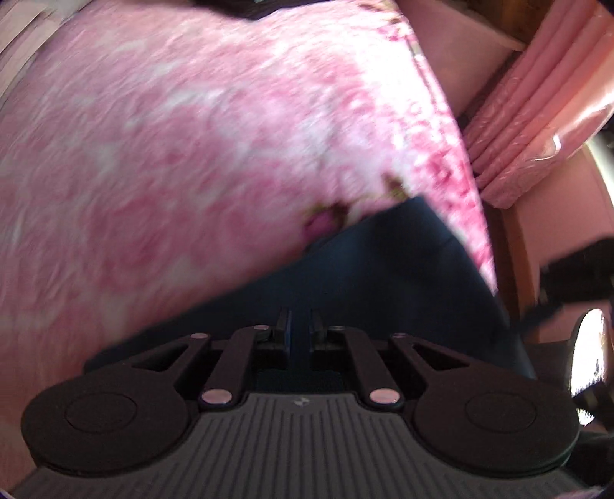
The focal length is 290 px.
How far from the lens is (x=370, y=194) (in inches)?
10.19

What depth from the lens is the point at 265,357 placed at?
3.91 inches

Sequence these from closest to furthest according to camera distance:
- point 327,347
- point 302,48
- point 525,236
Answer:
point 327,347 < point 302,48 < point 525,236

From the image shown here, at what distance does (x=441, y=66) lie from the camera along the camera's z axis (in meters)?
0.700

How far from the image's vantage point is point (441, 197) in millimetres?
265

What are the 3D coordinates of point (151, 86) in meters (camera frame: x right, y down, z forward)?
(-0.200, -0.220, 0.309)

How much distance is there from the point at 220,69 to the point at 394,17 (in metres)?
0.385

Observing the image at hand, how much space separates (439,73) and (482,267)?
815 millimetres

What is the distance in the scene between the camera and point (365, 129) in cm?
28.8

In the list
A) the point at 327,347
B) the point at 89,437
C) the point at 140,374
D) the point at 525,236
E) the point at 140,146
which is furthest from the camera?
the point at 525,236

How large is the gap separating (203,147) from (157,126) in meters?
0.075

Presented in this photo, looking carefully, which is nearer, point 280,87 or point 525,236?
point 280,87

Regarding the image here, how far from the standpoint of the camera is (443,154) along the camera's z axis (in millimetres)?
287

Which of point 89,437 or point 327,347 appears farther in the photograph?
point 327,347

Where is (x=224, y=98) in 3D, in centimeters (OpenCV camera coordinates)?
(-8.7, -17.6, 29.8)

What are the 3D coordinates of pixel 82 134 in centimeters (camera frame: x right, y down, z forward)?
(-28.8, -15.0, 28.0)

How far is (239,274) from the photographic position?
228 mm

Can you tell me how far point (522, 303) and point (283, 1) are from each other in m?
1.107

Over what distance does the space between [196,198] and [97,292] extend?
0.437 feet

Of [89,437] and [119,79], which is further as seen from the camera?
[119,79]

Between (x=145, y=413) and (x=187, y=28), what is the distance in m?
0.555

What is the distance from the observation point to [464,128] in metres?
0.960

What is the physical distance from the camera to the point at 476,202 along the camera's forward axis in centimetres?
27.1
